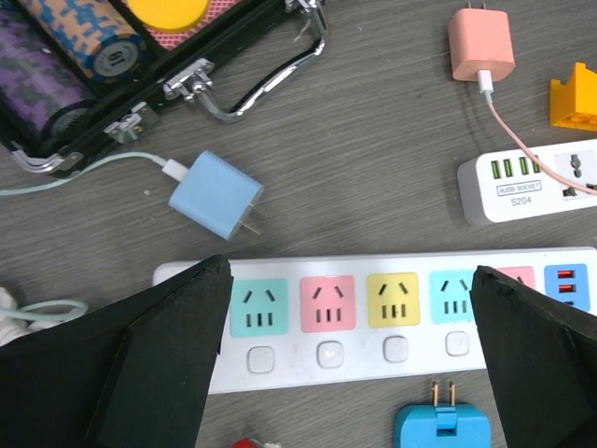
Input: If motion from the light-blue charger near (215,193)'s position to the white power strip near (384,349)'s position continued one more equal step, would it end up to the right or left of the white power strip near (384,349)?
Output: right
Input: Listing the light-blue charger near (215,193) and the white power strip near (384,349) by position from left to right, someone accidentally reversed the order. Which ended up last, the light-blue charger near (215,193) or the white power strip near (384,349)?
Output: the light-blue charger
